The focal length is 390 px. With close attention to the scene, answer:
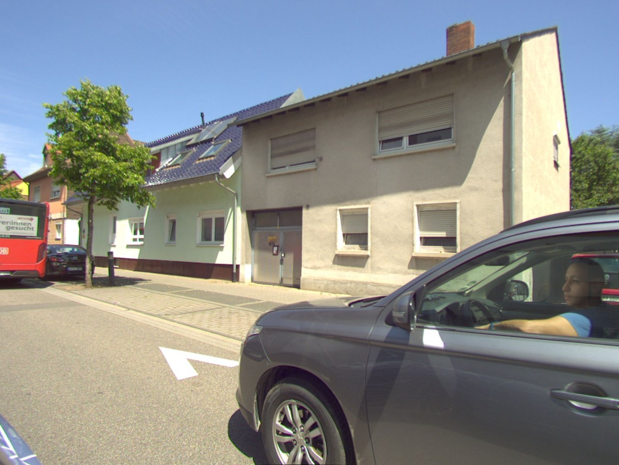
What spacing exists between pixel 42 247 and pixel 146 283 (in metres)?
3.65

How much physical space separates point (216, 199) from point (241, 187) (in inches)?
61.9

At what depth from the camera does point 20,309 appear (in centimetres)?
849

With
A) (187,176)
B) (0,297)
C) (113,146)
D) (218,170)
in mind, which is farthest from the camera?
(187,176)

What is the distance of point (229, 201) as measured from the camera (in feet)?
50.2

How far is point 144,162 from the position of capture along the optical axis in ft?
45.4

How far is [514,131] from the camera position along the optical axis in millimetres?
8813

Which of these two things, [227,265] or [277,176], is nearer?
[277,176]

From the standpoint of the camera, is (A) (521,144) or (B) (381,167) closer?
(A) (521,144)

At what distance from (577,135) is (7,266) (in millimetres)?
28271

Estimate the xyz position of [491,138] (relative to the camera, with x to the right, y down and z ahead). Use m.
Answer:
(4.29, -2.14, 9.16)

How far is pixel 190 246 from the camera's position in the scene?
55.9ft

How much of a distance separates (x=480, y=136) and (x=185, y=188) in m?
12.6

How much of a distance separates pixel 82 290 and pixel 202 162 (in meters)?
6.81

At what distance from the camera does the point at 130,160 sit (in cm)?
1324

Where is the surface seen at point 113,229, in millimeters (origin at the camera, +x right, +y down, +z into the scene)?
(-11753, -186, 22964)

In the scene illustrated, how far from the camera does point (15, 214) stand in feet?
38.3

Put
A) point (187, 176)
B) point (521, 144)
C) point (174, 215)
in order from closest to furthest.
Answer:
point (521, 144) < point (187, 176) < point (174, 215)

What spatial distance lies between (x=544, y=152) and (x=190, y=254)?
1373cm

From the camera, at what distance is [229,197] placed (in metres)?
15.3

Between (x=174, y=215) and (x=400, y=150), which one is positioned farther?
(x=174, y=215)

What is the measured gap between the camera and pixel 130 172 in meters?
13.1

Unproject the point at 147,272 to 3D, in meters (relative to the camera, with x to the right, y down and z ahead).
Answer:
(-8.26, 1.98, 19.58)
